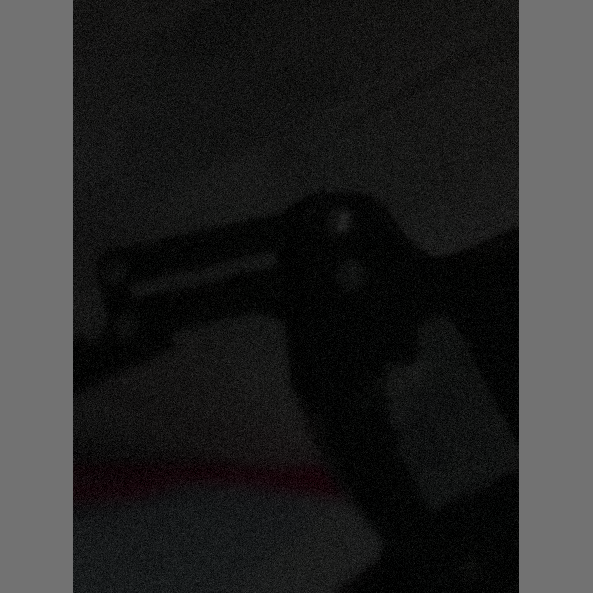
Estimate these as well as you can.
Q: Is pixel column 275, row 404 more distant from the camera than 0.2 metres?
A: yes
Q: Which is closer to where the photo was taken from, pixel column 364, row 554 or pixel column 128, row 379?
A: pixel column 128, row 379
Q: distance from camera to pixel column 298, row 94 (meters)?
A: 0.284 metres
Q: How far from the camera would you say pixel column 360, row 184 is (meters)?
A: 0.321 metres
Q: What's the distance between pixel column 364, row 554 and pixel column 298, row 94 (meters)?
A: 0.255 metres
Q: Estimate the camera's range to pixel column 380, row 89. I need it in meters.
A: 0.300 metres
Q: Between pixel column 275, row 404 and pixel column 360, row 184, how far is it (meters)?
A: 0.088 metres
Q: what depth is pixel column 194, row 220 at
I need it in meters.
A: 0.291 metres
